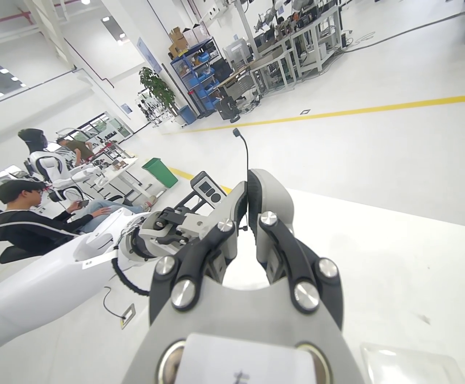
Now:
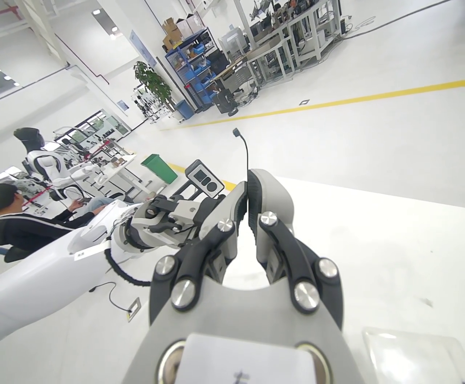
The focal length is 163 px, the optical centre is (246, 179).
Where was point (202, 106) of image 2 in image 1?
[205, 111]
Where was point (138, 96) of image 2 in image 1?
[142, 100]
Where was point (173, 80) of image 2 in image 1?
[177, 86]
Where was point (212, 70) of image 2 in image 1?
[216, 77]
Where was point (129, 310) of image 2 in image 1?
[123, 317]
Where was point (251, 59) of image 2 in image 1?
[254, 68]
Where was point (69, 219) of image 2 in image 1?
[68, 220]
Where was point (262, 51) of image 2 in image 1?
[265, 61]
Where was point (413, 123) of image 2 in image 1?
[412, 136]
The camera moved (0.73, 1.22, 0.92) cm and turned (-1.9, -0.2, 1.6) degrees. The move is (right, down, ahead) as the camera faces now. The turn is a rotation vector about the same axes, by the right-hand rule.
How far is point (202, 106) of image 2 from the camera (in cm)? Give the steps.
In image 1: (205, 111)
Lens distortion: small
With the camera's turn undone = (205, 111) rotated by (1.9, 0.2, -1.6) degrees = (203, 106)
Disparity in x = 203 - 202 = 1 px, too small to triangulate
Depth ≈ 475.7 cm
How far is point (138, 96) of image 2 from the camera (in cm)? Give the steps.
In image 1: (142, 100)
Lens distortion: small
With the camera's turn undone = (142, 100) rotated by (1.9, 0.2, -1.6) degrees = (139, 96)
Disparity in x = 139 - 138 = 1 px, too small to triangulate
Depth ≈ 528.9 cm
